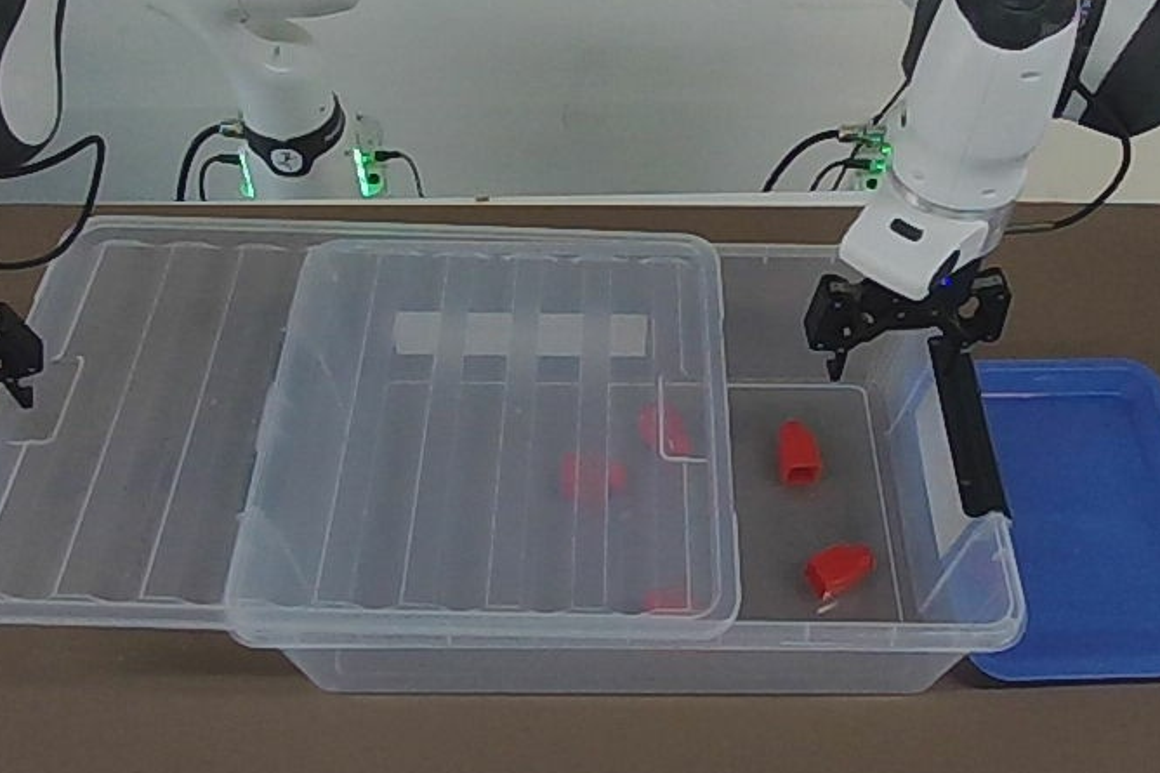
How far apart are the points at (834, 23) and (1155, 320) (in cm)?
85.7
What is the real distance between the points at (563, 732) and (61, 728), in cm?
41.4
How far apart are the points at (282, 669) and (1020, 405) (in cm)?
74.7
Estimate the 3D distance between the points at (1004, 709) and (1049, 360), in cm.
39.6
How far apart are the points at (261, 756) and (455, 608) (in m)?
0.255
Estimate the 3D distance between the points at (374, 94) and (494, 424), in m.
1.204
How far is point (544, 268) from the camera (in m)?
0.951
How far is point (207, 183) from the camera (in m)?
1.419
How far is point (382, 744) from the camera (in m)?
0.877
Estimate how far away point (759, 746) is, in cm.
88.3
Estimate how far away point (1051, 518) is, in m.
1.006
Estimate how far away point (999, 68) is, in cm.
60.1
